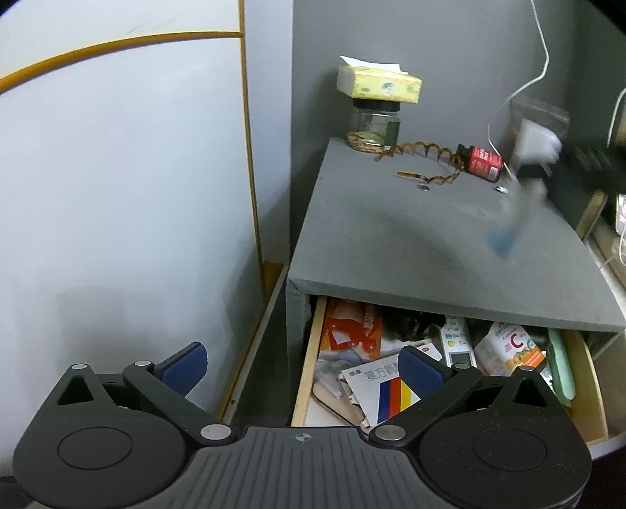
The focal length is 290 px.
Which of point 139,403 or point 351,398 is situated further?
point 351,398

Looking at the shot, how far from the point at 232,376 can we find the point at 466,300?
0.520 metres

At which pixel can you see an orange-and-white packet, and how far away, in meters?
(350, 332), 0.358 meters

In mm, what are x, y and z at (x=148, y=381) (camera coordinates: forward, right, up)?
(79, -46, -32)

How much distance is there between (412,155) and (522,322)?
36.7 centimetres

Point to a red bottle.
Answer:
(481, 160)

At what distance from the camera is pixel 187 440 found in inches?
2.23

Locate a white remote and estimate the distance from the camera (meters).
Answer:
(458, 344), 0.330 meters

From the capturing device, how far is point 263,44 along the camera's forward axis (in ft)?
1.428

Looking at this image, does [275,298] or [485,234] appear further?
[275,298]

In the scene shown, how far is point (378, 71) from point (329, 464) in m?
0.540

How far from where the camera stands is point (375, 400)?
0.955 feet

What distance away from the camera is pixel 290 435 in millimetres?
57

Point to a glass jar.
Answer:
[375,120]

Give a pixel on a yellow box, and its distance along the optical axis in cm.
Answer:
(380,83), 38.3 cm

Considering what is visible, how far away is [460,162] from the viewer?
17.82 inches

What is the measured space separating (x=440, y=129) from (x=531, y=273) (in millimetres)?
402

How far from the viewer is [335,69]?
0.472 metres

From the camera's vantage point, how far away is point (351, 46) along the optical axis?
1.399 ft

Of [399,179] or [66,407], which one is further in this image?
[399,179]

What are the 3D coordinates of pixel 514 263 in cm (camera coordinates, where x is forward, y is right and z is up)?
(26.0, 26.5, 2.0)

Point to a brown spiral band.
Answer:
(422,157)

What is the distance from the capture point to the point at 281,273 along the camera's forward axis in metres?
0.876
